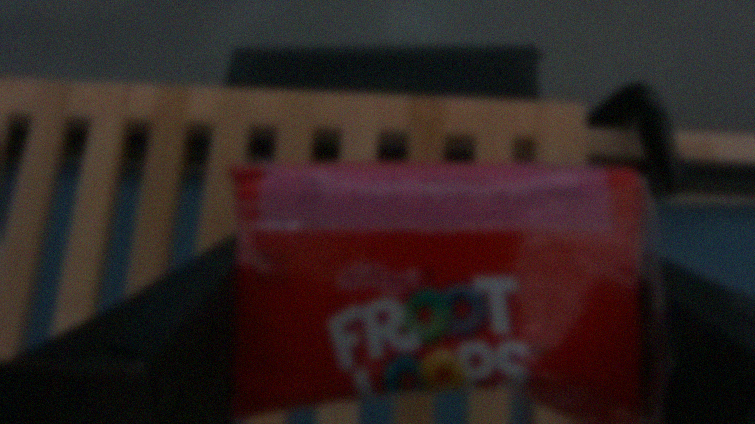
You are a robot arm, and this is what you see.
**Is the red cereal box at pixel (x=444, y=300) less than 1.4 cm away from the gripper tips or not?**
nope

